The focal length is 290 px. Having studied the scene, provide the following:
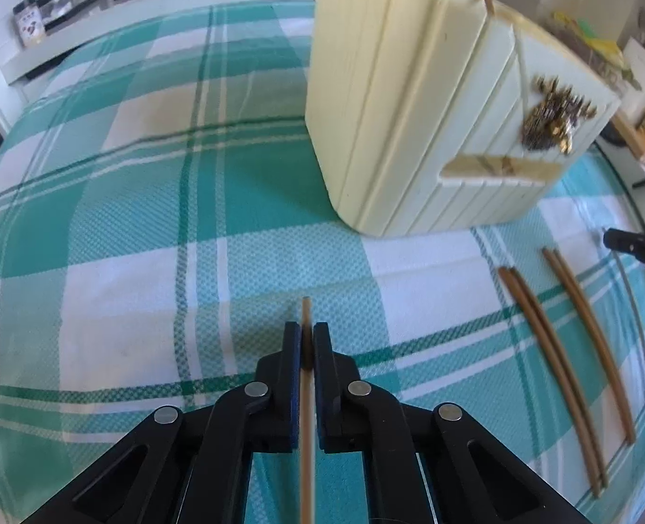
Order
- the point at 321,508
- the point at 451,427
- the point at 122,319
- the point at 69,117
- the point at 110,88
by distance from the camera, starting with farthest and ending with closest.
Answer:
the point at 110,88 → the point at 69,117 → the point at 122,319 → the point at 321,508 → the point at 451,427

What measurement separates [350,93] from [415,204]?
60mm

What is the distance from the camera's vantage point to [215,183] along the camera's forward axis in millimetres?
167

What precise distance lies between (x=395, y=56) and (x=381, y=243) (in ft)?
0.341

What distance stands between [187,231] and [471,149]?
5.83 inches

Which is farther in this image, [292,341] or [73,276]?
[73,276]

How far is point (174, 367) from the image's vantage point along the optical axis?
0.119m

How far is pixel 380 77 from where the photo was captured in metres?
0.086

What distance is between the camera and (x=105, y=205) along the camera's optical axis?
0.150 meters

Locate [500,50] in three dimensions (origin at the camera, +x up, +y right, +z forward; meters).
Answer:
(0.065, 0.057, 0.060)

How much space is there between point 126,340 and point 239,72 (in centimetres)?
24.9

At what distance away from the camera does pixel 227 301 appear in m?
0.137

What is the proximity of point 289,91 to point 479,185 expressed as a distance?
0.579ft

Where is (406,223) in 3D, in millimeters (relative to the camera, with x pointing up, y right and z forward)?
(20, 45, 151)

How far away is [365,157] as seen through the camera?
0.119m

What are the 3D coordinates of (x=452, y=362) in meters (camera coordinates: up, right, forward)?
(-0.053, 0.070, 0.138)

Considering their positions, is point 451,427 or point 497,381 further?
point 497,381

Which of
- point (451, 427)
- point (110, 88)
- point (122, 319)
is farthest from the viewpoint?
point (110, 88)

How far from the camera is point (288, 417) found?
0.071 meters

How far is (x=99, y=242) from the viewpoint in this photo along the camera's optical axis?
0.456 feet

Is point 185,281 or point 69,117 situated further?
point 69,117

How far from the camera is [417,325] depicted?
145 mm

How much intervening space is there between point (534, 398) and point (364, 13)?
0.715 feet
